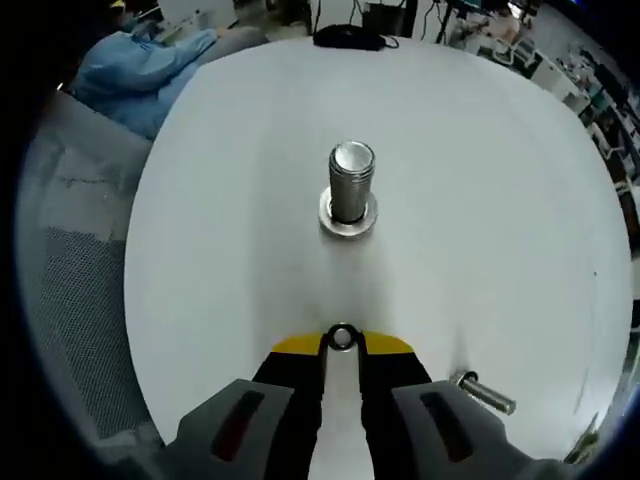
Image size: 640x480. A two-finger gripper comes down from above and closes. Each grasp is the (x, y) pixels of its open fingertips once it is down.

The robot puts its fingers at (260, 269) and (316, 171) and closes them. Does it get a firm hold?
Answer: No

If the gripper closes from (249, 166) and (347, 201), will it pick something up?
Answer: No

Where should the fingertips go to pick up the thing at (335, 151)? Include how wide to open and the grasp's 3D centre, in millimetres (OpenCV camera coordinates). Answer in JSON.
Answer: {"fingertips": [[295, 175], [405, 217]], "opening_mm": 63, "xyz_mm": [7, -23, 107]}

